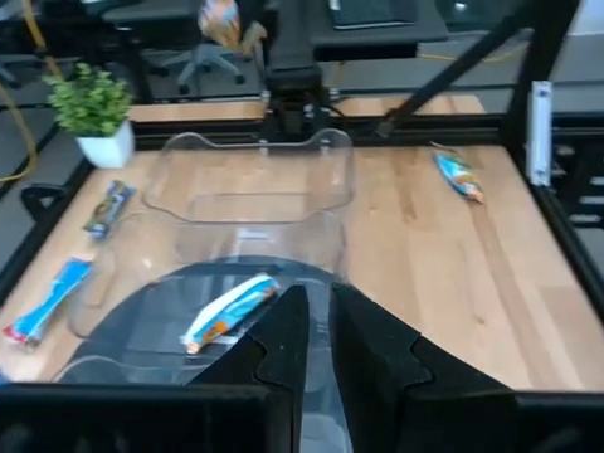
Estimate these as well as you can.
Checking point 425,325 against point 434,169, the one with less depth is point 425,325.
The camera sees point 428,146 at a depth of 0.73 m.
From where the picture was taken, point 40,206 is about 0.64 m away.
